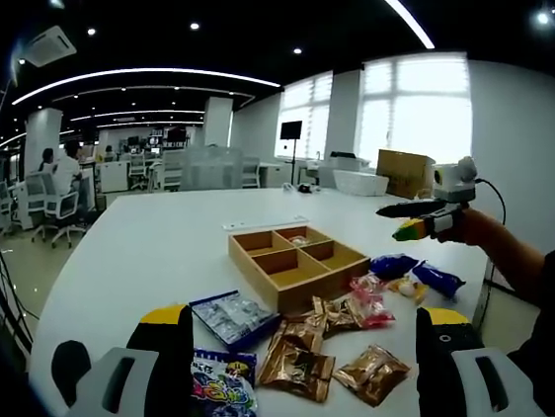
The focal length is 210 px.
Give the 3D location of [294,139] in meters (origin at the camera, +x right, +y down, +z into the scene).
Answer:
(0.307, -1.294, 3.767)

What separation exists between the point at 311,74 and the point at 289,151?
172.2 cm

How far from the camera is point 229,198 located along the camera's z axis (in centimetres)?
96.8

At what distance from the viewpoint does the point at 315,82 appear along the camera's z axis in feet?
11.75

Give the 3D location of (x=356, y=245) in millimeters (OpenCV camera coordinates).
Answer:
(212, 101, 530)

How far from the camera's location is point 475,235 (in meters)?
0.23

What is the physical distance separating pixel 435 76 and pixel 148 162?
5.95 m

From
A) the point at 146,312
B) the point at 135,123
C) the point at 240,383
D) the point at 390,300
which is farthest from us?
the point at 135,123

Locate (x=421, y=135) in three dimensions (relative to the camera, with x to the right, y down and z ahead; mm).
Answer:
(1770, -939, 2037)

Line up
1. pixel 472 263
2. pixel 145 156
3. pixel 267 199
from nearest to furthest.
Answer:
pixel 472 263 < pixel 267 199 < pixel 145 156

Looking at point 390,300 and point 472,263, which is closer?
point 390,300

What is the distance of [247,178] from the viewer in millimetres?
3430

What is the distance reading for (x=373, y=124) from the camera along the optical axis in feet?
8.64

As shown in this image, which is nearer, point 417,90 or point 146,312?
point 146,312

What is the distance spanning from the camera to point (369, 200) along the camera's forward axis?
123.2 centimetres

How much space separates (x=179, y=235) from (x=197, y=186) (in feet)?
3.05

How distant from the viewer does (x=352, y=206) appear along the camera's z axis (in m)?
1.01

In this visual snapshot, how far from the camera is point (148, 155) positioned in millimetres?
4474

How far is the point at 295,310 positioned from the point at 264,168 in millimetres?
3462

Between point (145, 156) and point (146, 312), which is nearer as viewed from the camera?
point (146, 312)

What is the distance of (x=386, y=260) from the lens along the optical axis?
364 mm

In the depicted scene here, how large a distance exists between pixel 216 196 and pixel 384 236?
77.1cm

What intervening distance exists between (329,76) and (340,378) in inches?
164.21
